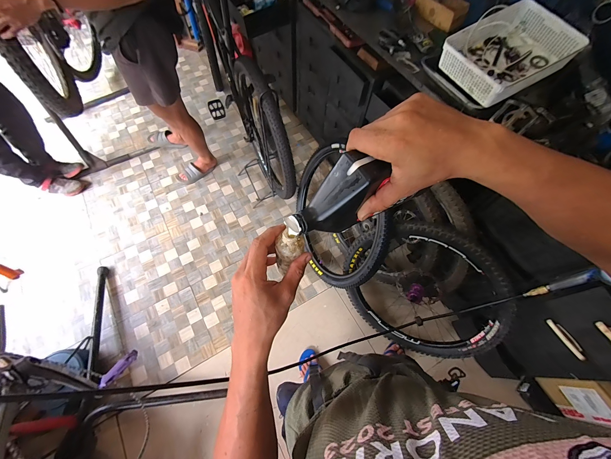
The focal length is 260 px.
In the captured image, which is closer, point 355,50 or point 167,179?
point 355,50

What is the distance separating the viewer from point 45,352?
1258 millimetres

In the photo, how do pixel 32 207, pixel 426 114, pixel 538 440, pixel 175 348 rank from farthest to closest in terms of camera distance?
pixel 32 207 → pixel 175 348 → pixel 426 114 → pixel 538 440

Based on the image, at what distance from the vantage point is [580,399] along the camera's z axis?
973 mm

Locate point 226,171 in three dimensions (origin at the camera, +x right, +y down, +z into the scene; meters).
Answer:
(-0.549, -0.402, 1.825)

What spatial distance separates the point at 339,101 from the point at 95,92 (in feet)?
6.741

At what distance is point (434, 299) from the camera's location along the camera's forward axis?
3.925ft

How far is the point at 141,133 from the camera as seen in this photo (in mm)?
1921

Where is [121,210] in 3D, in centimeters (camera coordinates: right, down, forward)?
(-115.4, -11.7, 164.4)

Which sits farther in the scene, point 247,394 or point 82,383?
point 82,383

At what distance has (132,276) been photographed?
1.476m

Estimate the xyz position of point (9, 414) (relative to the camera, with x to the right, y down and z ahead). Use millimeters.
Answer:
(-545, 340, 483)

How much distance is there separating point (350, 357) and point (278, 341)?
2.794 ft

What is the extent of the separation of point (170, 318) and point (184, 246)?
1.346 feet

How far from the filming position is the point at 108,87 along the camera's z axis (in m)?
2.181

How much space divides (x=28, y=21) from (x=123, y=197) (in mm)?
1089

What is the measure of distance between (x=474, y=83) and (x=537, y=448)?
92.0cm

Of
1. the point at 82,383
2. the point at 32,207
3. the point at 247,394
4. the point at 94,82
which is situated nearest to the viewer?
the point at 247,394

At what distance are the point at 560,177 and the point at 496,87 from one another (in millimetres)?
657

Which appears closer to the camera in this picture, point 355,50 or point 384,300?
point 355,50

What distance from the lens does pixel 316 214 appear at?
0.310 meters

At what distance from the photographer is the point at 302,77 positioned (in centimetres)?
177.6

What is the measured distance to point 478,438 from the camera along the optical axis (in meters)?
0.209
